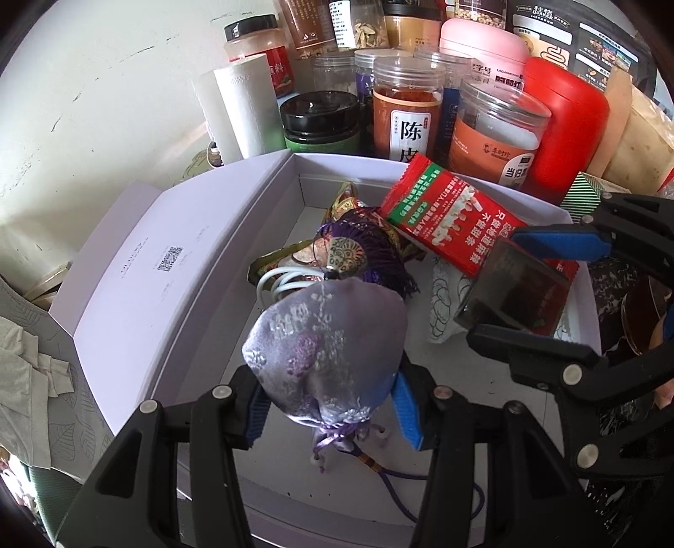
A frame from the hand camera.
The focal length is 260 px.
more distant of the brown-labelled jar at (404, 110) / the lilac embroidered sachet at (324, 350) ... The brown-labelled jar.
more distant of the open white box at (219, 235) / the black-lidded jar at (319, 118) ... The black-lidded jar.
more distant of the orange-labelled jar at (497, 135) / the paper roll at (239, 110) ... The paper roll.
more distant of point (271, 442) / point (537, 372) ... Point (271, 442).
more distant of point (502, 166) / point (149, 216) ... Point (149, 216).
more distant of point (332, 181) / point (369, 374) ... Point (332, 181).
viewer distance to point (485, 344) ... 85 millimetres.
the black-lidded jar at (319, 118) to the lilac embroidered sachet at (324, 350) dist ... 184 millimetres.
